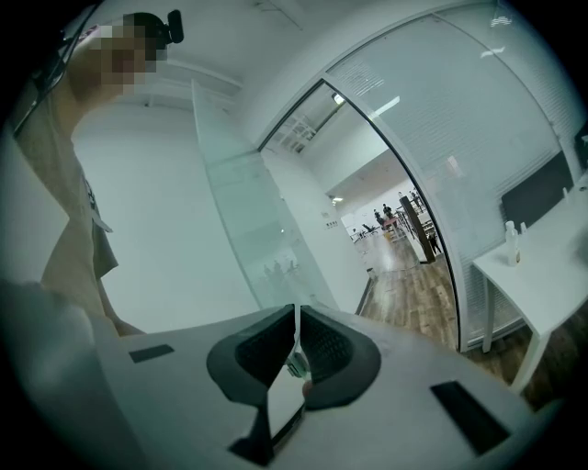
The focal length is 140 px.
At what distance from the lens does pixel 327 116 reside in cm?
223.9

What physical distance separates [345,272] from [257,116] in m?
2.313

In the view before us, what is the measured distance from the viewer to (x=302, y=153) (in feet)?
9.302

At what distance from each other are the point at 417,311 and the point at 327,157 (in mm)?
2921

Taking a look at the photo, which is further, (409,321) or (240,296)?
(409,321)

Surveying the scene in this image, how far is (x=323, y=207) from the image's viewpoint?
2.489 meters

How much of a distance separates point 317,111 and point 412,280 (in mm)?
3404

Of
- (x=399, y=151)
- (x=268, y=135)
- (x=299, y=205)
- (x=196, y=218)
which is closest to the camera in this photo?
(x=399, y=151)

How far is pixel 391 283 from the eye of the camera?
7.000 feet

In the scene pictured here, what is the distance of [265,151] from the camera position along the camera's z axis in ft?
6.505

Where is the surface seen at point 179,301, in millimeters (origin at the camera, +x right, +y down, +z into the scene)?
(-638, 362, 580)

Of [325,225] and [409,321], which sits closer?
[409,321]

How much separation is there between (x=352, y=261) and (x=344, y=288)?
70.6cm

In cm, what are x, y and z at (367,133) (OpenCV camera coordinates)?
(126.2, -181.0, 197.4)

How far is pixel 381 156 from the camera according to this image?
206.7 cm

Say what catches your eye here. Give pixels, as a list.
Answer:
- glass door [243,212]

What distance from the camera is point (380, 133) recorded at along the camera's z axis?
2.056 ft

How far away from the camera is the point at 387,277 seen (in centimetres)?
241.0
